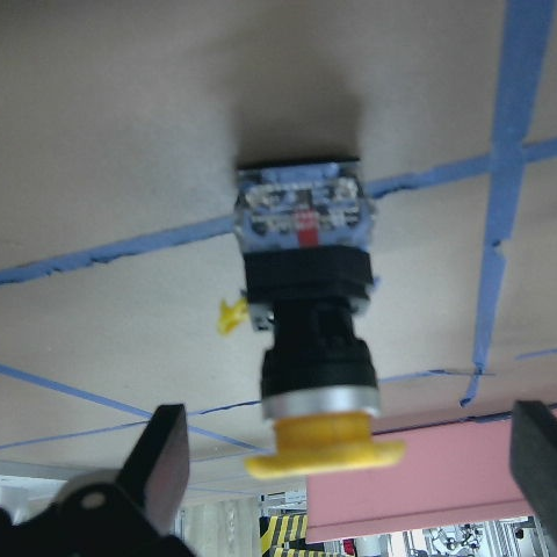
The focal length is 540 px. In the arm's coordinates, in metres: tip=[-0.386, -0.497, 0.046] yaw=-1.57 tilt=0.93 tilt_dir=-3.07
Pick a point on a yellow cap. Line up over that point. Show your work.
Yellow cap: pixel (318, 443)
Spot straight below the gripper: (324, 237)
Error right in the picture ~ -0.010 m
Error up in the picture ~ 0.029 m (measured parallel to the ground, though from here the point appears below the landing spot)
Picture right, in the arm's axes = (cos(yaw), sin(yaw)) = (cos(-1.57), sin(-1.57)) = (0.001, -1.000)
Picture up, in the arm's axes = (-sin(yaw), cos(yaw)) = (1.000, 0.001)
Move = error right * picture right + error up * picture up = -0.010 * (0.001, -1.000) + 0.029 * (1.000, 0.001) = (0.029, 0.010) m
New position = tip + move = (-0.386, -0.497) + (0.029, 0.010) = (-0.357, -0.487) m
Distance to move = sqrt(0.029**2 + 0.010**2) = 0.031 m
Already lined up (within 0.02 m)? 0.031 >= 0.02, so no
